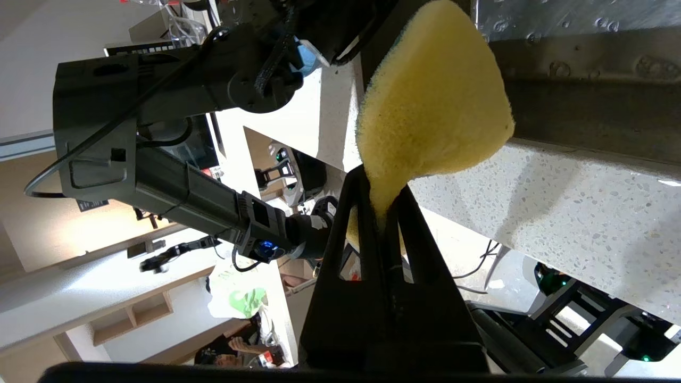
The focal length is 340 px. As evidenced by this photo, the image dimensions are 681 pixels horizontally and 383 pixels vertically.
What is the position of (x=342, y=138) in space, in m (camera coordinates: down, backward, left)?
(-0.089, -0.536, 0.000)

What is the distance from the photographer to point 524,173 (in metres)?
0.28

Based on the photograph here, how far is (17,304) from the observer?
269.5cm

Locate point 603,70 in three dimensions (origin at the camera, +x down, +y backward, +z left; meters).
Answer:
(-0.140, -0.379, -0.293)

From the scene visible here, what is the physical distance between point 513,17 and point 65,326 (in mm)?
3844

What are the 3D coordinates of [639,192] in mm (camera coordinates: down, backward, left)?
(-2, -215, -188)

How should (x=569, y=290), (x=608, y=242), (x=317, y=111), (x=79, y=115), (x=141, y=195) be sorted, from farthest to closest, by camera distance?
(x=569, y=290), (x=317, y=111), (x=141, y=195), (x=79, y=115), (x=608, y=242)

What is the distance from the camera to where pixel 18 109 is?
4.406 feet

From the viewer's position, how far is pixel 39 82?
134.5 cm

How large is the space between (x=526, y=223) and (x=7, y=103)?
1830 mm

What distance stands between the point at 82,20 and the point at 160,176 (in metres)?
1.41

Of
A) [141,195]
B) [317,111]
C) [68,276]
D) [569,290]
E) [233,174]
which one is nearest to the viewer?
[141,195]

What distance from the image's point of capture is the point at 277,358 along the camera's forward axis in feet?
5.76

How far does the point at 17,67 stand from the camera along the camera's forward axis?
1299 millimetres

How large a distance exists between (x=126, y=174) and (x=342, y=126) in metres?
0.29

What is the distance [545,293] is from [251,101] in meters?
1.03

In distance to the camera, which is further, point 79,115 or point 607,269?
point 79,115

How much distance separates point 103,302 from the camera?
3.05 meters

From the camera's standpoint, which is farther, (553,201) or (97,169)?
(97,169)

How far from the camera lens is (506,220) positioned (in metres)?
0.31

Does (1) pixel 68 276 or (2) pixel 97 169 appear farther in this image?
(1) pixel 68 276

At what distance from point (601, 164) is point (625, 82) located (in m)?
0.22

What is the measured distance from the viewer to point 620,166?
0.721 feet
